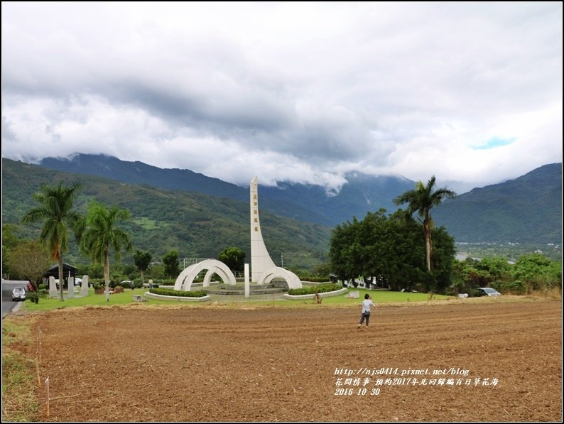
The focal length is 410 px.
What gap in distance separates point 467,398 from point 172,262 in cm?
3510

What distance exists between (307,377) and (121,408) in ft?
11.6

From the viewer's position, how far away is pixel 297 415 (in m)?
6.35

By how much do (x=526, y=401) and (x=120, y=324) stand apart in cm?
1395

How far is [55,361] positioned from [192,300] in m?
14.9

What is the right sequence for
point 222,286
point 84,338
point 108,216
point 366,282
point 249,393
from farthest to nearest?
point 366,282
point 222,286
point 108,216
point 84,338
point 249,393

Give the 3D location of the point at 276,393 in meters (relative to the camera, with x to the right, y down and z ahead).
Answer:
(-0.10, 3.25, 7.42)

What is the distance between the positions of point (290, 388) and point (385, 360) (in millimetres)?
3027

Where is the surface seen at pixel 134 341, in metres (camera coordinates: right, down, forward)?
(-4.51, 3.96, 12.66)

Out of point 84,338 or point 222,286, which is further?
point 222,286

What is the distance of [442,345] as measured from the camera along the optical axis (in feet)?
37.0

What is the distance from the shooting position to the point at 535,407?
22.0ft

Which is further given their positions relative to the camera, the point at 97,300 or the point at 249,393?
the point at 97,300

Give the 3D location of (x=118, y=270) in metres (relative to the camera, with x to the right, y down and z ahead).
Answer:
(-23.24, 8.27, 58.72)

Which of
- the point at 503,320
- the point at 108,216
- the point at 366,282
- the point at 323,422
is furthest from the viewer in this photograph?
the point at 366,282

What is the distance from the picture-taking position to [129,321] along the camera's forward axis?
17.2 m

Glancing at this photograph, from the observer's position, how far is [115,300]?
85.6ft

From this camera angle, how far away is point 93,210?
25.8 m

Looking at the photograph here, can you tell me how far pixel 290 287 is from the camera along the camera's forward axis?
1110 inches

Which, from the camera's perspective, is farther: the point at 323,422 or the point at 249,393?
the point at 249,393

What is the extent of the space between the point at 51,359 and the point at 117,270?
50.6m

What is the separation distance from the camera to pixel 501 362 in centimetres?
938

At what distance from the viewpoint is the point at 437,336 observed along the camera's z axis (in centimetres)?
1250
